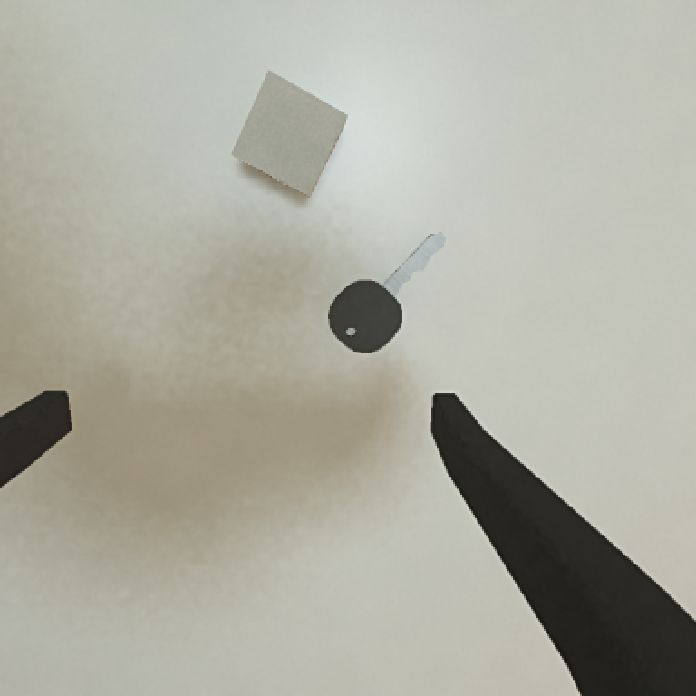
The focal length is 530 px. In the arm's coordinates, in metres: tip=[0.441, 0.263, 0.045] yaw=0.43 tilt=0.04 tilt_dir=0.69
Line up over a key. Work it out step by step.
Key: at (377, 303)
Where the gripper would land: (273, 342)
Offset right in the picture ≈ 0.042 m
Offset up in the picture ≈ 0.016 m
Picture right, in the arm's axes = (cos(yaw), sin(yaw)) = (cos(0.43), sin(0.43)) = (0.909, 0.417)
Picture up, in the arm's axes = (-sin(yaw), cos(yaw)) = (-0.417, 0.909)
Move = offset right × picture right + offset up × picture up = 0.042 × (0.909, 0.417) + 0.016 × (-0.417, 0.909) = (0.032, 0.032) m
Goal = tip + move = (0.441, 0.263) + (0.032, 0.032) = (0.473, 0.295) m
Distance to move = √(0.032² + 0.032²) = 0.045 m
Already lined up (within 0.02 m)? 0.045 ≥ 0.02, so no
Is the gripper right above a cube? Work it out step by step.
Cube: at (289, 135)
Where the gripper would land: (273, 342)
Offset right in the picture ≈ 0.009 m
Offset up in the picture ≈ 0.075 m
Picture right, in the arm's axes = (cos(yaw), sin(yaw)) = (cos(0.43), sin(0.43)) = (0.909, 0.417)
Picture up, in the arm's axes = (-sin(yaw), cos(yaw)) = (-0.417, 0.909)
Move = offset right × picture right + offset up × picture up = 0.009 × (0.909, 0.417) + 0.075 × (-0.417, 0.909) = (-0.023, 0.072) m
Goal = tip + move = (0.441, 0.263) + (-0.023, 0.072) = (0.418, 0.335) m
Distance to move = √((-0.023)² + 0.072²) = 0.076 m
Lined up (within 0.02 m)? 0.076 ≥ 0.02, so no
